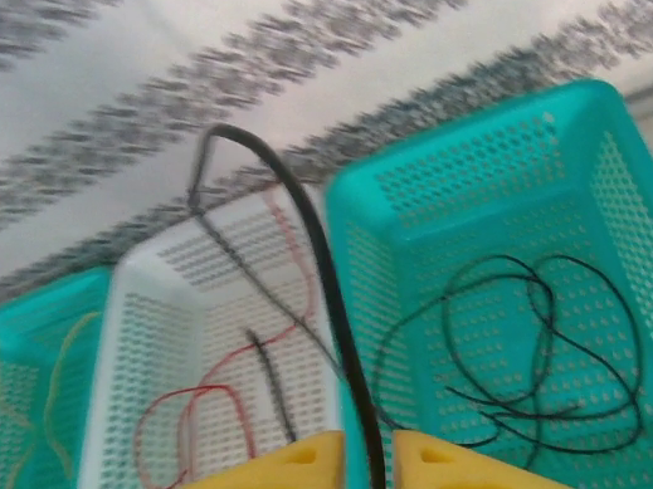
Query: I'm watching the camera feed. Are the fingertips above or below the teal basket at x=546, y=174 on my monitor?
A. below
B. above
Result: A. below
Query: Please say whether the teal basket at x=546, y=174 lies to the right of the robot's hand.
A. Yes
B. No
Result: A. Yes
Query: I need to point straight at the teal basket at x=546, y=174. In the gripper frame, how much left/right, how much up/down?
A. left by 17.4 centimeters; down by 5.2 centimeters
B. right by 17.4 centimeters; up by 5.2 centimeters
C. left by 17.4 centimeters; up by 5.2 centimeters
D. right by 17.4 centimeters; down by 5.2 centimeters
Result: D. right by 17.4 centimeters; down by 5.2 centimeters
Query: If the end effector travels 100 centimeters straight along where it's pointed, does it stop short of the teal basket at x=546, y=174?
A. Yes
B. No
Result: B. No
